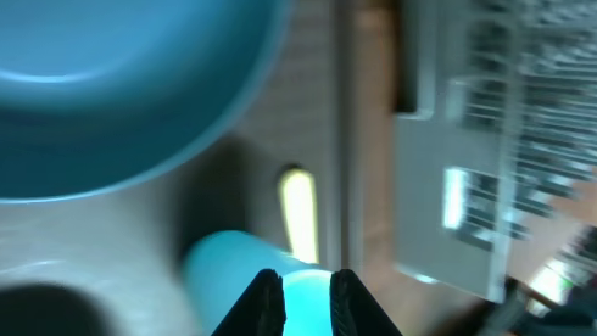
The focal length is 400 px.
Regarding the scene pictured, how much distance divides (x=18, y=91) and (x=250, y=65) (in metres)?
0.10

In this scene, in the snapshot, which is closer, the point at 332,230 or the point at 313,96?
the point at 313,96

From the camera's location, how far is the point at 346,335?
70 millimetres

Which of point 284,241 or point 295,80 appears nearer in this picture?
point 295,80

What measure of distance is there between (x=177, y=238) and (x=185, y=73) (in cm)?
10.1

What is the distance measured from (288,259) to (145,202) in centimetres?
8.8

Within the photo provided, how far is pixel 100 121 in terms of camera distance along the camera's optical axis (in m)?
0.19

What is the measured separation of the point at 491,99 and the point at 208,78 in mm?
191

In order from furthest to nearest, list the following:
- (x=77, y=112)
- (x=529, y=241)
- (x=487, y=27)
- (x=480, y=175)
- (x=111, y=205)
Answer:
(x=529, y=241) > (x=480, y=175) > (x=487, y=27) > (x=111, y=205) > (x=77, y=112)

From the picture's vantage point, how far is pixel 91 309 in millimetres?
224

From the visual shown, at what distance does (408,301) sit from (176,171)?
306 millimetres

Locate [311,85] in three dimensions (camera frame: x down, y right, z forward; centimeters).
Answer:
(-5.8, 0.9, 27.8)

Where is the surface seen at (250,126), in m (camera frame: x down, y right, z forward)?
(-0.027, -0.031, 0.256)

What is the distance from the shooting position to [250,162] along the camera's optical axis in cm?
26.3

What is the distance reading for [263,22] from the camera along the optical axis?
19.1 centimetres

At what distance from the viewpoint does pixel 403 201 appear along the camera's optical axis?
35.3 centimetres

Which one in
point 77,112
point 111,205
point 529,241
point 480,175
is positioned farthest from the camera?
point 529,241

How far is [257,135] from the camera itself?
0.26 metres

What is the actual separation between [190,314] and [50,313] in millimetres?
82

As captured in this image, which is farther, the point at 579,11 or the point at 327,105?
the point at 579,11

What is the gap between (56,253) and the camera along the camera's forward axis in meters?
0.21

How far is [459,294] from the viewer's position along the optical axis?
0.50 meters

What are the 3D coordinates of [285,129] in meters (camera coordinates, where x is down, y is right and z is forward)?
(-0.027, -0.009, 0.274)
